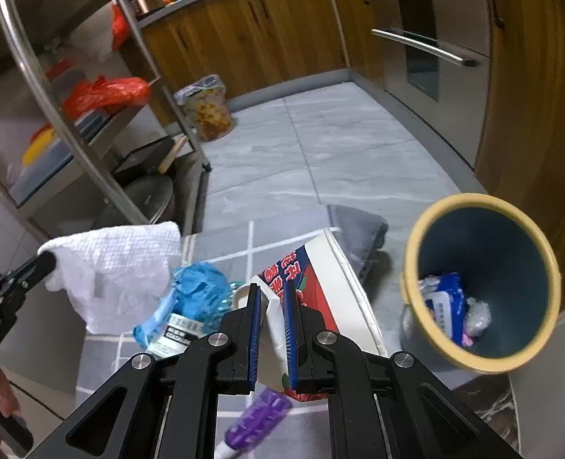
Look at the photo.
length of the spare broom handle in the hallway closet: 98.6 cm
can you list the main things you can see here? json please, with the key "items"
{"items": ["round bin with a yellow rim", "oven", "metal shelving rack", "wooden cabinets", "white cloth", "crumpled blue plastic", "purple and white object", "red plastic bag", "black gripper", "tiled floor"]}

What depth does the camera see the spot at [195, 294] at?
That's 36.7 centimeters.

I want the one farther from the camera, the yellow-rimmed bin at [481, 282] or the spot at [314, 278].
It would be the yellow-rimmed bin.

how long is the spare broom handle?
98.6 cm

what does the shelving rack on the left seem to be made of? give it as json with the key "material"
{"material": "metal"}

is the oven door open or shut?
shut

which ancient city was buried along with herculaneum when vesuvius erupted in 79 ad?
pompeii

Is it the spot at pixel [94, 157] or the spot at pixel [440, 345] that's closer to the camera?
The spot at pixel [440, 345] is the nearer one.

